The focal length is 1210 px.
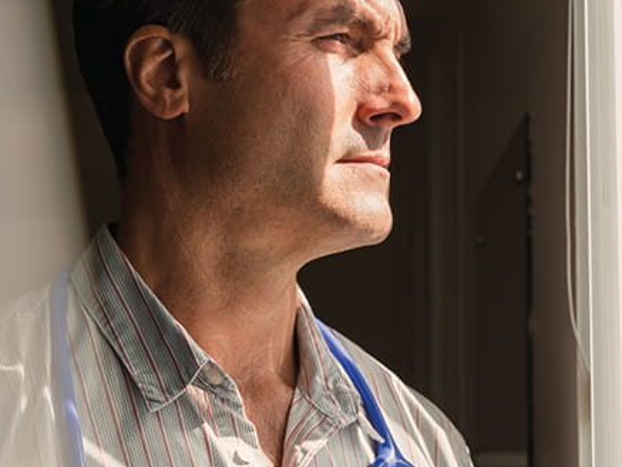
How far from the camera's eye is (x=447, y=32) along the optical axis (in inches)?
84.8

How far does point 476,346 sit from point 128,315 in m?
0.93

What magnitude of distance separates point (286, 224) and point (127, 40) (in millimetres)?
229

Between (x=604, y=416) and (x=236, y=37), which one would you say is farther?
(x=236, y=37)

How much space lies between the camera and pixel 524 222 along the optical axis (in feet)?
4.05

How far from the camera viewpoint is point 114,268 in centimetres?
98

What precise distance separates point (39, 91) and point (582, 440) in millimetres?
1687

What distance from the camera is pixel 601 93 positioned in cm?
70

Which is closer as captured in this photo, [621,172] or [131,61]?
[621,172]

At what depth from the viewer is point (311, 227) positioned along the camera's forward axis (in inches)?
36.2

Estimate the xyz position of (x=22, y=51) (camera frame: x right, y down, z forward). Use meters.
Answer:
(-0.54, -0.34, 2.28)

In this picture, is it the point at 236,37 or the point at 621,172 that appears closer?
the point at 621,172

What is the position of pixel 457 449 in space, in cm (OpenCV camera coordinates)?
(13, 20, 110)

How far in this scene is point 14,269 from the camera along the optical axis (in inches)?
85.4

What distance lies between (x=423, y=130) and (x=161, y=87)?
4.11ft

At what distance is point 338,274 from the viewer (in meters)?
2.16

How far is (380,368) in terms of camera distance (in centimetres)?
116

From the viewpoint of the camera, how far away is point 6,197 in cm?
220

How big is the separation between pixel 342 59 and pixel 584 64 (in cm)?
24

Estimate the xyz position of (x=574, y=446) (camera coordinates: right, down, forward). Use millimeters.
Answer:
(213, 172, 977)

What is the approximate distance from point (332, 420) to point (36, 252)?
1.30 metres
